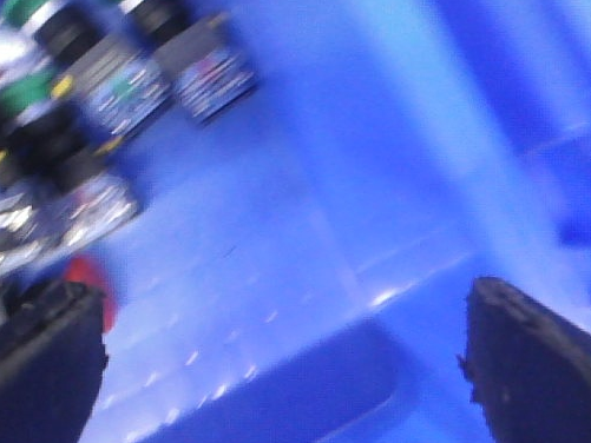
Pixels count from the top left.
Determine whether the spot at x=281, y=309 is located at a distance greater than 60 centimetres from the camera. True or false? false
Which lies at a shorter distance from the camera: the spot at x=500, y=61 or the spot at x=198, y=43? the spot at x=500, y=61
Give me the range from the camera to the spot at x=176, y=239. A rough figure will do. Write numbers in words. twenty-nine centimetres
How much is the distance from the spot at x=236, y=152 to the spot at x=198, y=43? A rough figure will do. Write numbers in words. six centimetres
